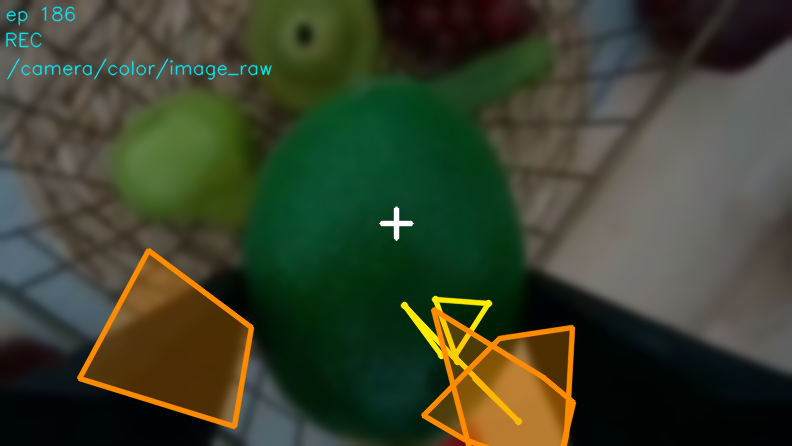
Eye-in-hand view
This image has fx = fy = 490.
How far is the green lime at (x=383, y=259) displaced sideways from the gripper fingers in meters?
Left: 0.003 m.
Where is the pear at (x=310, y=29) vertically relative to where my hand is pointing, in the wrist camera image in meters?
Up: 0.059 m.
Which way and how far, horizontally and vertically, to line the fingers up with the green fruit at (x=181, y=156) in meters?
Left: 0.091 m and up: 0.001 m.
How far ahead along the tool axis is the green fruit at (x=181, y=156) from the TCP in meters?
About 0.134 m.
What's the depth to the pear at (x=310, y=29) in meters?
About 0.212 m.
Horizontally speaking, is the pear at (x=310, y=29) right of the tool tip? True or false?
False.
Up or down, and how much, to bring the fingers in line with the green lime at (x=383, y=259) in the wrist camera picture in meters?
Up: 0.018 m.
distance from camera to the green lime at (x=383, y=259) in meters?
About 0.087 m.
